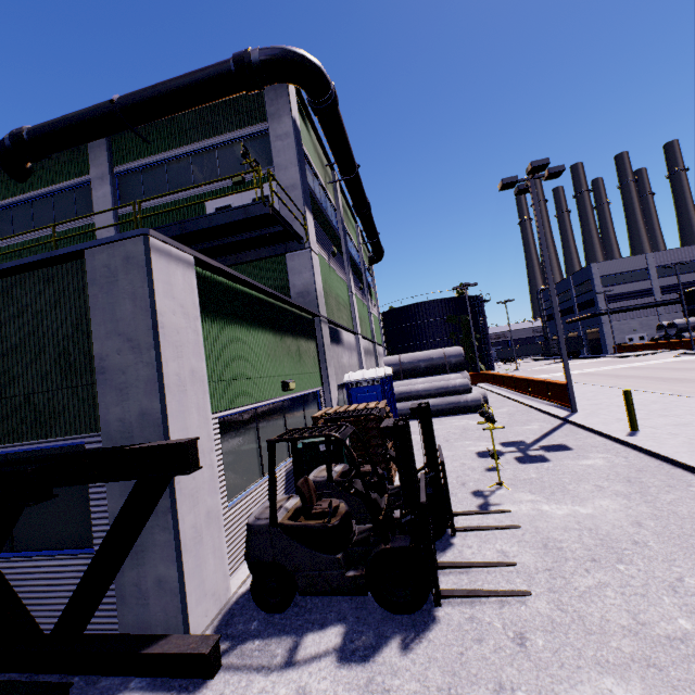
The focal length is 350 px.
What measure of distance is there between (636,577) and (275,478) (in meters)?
4.64

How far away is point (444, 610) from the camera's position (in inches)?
163

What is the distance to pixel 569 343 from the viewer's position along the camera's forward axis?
188ft

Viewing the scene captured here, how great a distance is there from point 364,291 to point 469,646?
2534cm

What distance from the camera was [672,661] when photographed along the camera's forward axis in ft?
10.2

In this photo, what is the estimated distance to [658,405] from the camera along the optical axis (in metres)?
12.8

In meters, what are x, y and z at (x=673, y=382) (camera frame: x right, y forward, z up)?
(18.00, 19.17, -1.95)

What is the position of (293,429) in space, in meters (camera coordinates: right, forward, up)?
(-0.86, 5.53, -1.30)

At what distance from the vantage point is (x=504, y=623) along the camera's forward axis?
150 inches

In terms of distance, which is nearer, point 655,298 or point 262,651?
point 262,651

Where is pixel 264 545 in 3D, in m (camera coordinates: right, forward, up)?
(-1.10, 4.61, -2.63)

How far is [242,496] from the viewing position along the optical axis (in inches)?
243

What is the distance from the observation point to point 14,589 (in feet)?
15.9

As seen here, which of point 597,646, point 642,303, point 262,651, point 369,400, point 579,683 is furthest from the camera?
point 642,303

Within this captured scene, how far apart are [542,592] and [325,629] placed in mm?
2656

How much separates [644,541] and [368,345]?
2068 cm

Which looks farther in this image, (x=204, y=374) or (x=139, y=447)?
(x=204, y=374)

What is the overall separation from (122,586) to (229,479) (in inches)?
78.1

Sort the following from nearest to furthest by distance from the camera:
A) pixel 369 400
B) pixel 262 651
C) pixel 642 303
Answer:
pixel 262 651
pixel 369 400
pixel 642 303

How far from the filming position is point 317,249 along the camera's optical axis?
565 inches

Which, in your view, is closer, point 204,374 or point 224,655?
point 224,655

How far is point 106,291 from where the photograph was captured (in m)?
4.50

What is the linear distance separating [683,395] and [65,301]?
19697 mm
